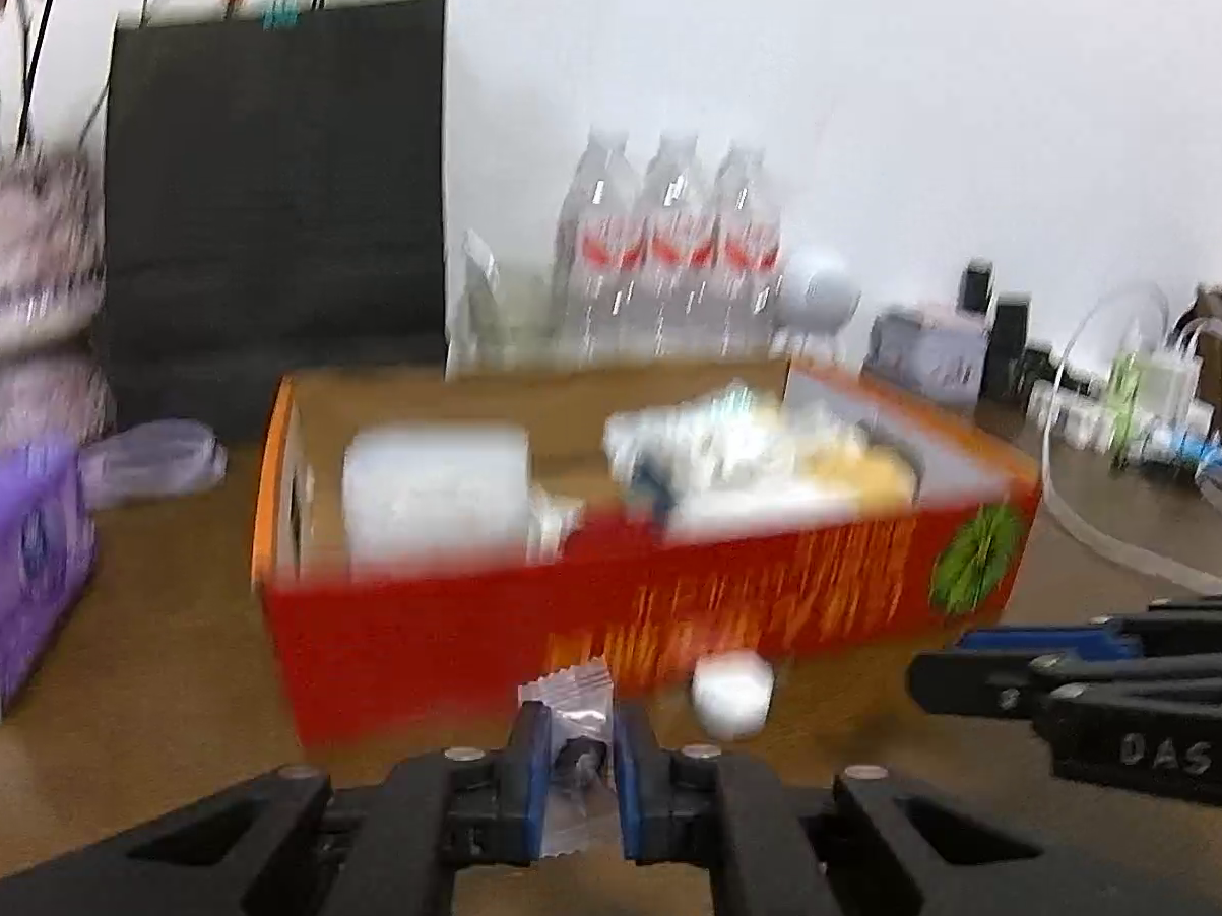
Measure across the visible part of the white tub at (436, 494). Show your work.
Physical size ~ 6.8 cm
Edge pixels: (342, 500), (530, 485)
Apparent size = sqrt((530 - 342)**2 + (500 - 485)**2) = 189 px
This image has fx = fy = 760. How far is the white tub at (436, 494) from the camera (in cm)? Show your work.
Distance = focal length * physical size / apparent size = 760 * 6.8 / 189 = 27.3 cm
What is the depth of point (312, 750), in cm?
24.4
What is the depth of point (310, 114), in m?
0.449
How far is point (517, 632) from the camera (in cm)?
24.3
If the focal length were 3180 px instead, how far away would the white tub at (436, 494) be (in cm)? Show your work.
Distance = focal length * physical size / apparent size = 3180 * 6.8 / 189 = 114.4 cm
